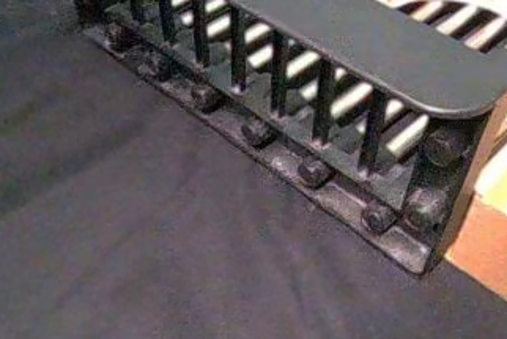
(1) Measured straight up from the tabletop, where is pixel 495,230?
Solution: Its height is 1 in.
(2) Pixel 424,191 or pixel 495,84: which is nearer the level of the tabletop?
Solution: Pixel 424,191 is lower.
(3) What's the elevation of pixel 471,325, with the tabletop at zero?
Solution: It's 0 in up.
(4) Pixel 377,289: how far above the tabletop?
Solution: It's 0 in up.
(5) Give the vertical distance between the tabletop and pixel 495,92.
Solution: It's 3 in up.
